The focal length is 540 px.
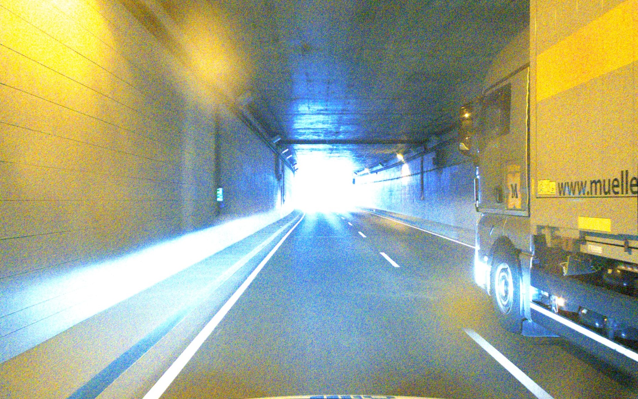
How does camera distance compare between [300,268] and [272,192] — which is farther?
[272,192]

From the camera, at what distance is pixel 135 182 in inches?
296

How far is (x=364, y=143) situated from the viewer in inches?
1274

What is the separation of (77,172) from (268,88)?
10991 mm

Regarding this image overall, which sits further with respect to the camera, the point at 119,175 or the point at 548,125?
the point at 119,175

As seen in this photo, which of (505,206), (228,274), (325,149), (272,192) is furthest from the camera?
(325,149)

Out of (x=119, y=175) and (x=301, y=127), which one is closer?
(x=119, y=175)

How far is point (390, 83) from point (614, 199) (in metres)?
12.0

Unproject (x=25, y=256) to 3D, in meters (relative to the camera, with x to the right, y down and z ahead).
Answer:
(-2.59, 0.50, 4.65)

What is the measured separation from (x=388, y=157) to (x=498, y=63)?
37852mm

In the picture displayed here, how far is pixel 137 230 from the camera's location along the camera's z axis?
755cm

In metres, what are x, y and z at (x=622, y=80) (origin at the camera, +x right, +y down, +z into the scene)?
(2.21, -0.82, 3.97)

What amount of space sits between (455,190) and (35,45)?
72.3ft

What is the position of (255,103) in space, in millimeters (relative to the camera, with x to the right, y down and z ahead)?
(-2214, -2849, 17364)

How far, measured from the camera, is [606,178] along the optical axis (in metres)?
4.19

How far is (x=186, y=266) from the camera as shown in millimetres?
10332

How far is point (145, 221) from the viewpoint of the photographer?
7897 mm

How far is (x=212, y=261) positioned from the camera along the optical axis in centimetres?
1161

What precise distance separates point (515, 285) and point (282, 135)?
23.0 metres

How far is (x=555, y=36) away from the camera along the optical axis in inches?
200

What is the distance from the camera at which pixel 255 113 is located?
20.4m

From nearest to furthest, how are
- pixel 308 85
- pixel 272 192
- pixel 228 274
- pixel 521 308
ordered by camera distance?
1. pixel 521 308
2. pixel 228 274
3. pixel 308 85
4. pixel 272 192

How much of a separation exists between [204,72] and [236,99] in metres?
5.09
